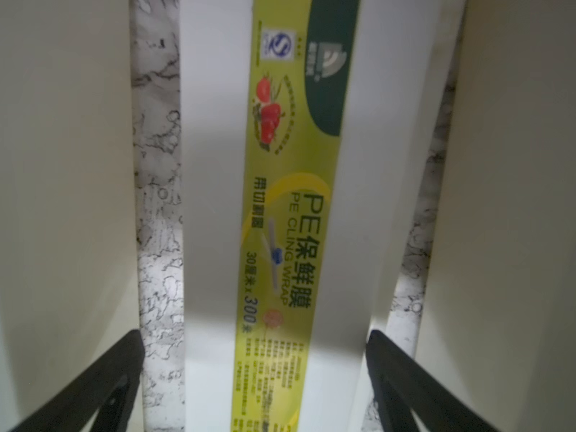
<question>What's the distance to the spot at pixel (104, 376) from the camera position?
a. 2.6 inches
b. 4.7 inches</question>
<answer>a</answer>
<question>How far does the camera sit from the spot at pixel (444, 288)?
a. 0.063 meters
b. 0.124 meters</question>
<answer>b</answer>
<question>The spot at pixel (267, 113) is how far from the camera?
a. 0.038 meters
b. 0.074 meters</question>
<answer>b</answer>
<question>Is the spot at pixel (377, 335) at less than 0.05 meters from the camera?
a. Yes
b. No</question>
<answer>b</answer>
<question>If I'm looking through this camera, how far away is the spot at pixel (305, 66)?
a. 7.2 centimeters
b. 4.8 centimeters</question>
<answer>a</answer>
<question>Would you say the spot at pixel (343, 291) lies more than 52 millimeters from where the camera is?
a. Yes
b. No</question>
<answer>a</answer>
